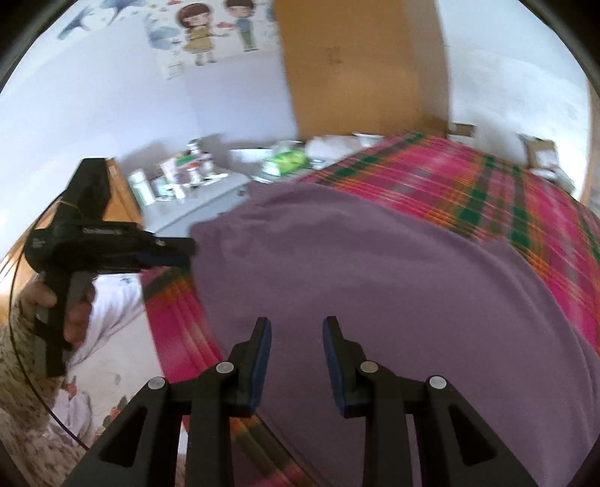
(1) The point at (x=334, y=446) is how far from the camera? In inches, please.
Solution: around 3.7 inches
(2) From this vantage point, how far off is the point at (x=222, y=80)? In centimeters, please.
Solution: around 88.7 centimeters
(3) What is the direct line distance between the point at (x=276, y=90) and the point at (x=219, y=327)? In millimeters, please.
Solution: around 1438 millimeters
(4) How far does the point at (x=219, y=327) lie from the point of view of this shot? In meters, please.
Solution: around 0.168 meters
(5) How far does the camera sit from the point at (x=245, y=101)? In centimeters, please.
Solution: around 103.6 centimeters
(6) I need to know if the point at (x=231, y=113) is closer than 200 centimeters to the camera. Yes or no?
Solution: yes
